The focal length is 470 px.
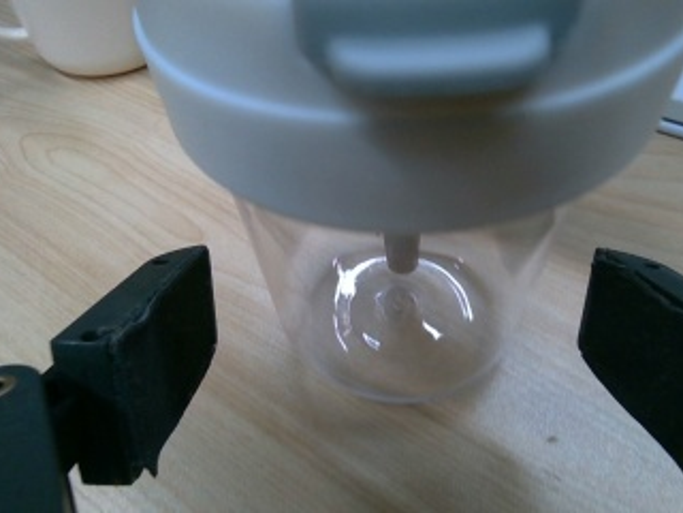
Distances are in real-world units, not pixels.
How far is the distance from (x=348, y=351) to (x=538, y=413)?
2.23 inches

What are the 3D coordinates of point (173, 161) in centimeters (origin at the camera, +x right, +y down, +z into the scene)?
(-7.5, -4.2, 21.0)

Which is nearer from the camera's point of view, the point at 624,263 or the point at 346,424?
the point at 624,263

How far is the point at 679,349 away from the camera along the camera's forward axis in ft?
0.224

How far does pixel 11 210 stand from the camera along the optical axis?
7.84 inches

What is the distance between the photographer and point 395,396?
13.3 cm

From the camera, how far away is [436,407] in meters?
0.131

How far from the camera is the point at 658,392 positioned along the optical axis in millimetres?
72

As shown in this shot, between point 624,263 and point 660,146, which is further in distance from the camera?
point 660,146

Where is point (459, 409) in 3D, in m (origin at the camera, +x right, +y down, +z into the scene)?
(0.034, 0.043, 0.131)

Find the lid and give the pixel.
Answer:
[421, 118]

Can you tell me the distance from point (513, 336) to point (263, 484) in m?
0.084

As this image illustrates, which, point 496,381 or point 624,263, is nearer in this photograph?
point 624,263

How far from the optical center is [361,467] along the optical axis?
0.124m

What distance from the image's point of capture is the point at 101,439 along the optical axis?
66mm

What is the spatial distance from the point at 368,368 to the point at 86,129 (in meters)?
0.189

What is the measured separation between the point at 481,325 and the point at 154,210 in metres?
0.135

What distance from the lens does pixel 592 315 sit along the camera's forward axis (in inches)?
3.47
